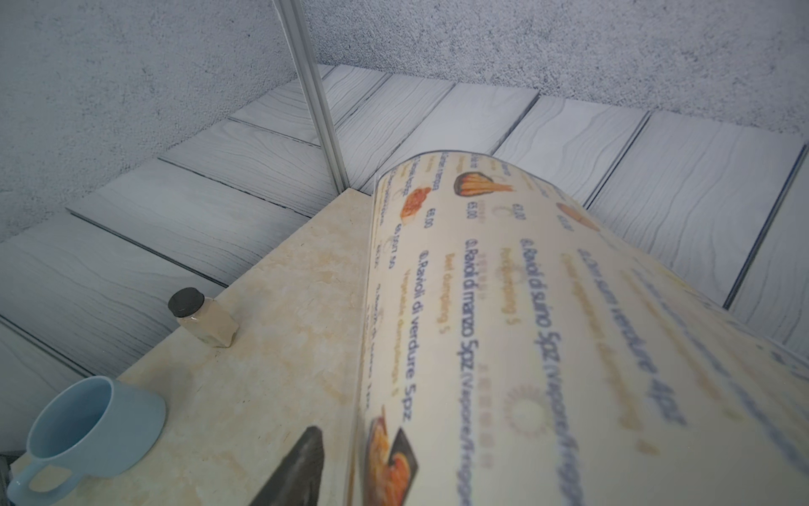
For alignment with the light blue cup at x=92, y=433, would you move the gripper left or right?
left
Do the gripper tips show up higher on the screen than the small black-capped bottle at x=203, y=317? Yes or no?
no
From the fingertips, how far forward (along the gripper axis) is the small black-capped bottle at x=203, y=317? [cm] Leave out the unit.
26.5
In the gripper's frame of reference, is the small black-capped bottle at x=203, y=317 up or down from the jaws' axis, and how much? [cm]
down by 14.9
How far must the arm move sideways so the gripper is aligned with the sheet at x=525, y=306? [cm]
right by 3.5
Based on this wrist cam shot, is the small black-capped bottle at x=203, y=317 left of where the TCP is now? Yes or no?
yes
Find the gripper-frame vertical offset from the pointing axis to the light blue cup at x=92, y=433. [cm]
down by 20.4
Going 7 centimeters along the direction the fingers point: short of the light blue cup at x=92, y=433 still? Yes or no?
yes
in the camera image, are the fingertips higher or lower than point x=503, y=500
higher
